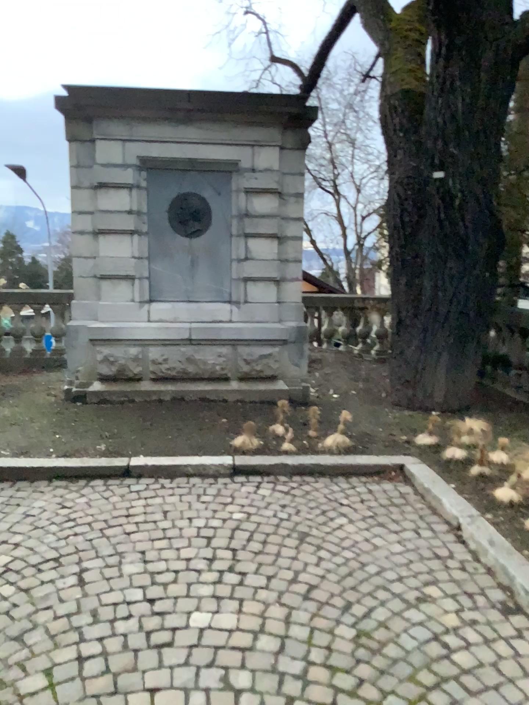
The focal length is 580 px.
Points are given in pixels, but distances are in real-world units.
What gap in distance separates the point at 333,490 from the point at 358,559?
2.85ft

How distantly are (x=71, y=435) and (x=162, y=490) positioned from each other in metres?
1.08

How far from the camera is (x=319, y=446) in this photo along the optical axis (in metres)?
4.42

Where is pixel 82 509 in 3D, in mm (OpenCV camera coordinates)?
(-1068, 974, 3443)

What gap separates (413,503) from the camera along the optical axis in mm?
3658

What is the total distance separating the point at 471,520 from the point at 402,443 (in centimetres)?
125

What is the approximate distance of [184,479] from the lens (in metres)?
3.94

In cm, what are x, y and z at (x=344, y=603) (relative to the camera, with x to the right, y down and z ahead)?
(36, 115, 259)

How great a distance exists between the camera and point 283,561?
9.52 ft

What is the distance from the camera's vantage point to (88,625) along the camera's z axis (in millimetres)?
2359

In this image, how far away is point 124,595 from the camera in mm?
2576

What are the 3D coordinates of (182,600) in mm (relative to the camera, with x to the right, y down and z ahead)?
(-356, 1117, 2545)

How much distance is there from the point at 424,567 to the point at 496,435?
5.23 ft

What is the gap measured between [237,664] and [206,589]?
481mm

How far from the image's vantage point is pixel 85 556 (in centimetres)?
291

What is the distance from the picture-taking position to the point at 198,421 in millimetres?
4793

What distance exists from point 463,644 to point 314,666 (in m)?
0.63

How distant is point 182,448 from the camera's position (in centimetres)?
432
